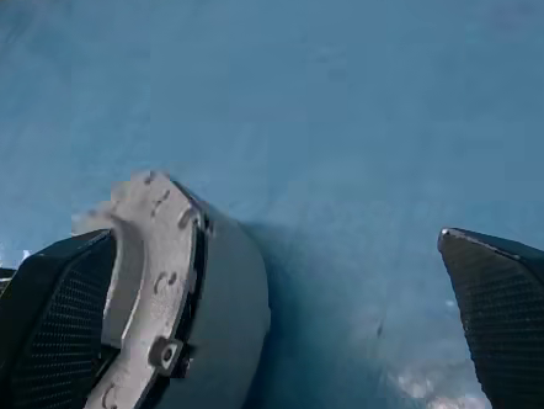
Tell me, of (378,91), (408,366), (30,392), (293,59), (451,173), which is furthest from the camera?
(293,59)

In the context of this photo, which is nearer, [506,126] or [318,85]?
[506,126]

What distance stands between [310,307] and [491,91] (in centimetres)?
9.7

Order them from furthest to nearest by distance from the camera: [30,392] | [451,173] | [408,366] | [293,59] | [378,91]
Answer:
[293,59] → [378,91] → [451,173] → [408,366] → [30,392]

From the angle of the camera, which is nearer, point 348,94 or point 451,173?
point 451,173

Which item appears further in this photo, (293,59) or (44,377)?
(293,59)

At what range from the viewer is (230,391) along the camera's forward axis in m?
0.144

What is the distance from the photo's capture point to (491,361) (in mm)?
87

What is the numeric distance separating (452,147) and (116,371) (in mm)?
127

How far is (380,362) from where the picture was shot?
148mm

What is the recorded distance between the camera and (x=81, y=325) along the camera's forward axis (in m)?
0.080

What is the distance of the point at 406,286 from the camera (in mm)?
155

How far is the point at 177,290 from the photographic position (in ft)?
0.415

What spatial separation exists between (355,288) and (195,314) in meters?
0.059

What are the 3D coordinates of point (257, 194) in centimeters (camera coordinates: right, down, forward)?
(-0.6, -0.4, 20.3)

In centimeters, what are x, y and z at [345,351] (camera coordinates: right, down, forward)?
(2.2, 4.5, 15.5)

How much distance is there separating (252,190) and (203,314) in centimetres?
8.3

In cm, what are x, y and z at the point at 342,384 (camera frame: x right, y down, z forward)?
(2.1, 5.5, 15.2)

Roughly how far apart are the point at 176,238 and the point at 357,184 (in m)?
0.075

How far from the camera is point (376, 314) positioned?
0.510ft

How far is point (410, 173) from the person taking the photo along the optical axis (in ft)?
0.568

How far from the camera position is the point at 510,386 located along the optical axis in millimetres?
82

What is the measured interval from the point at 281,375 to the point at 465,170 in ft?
0.295
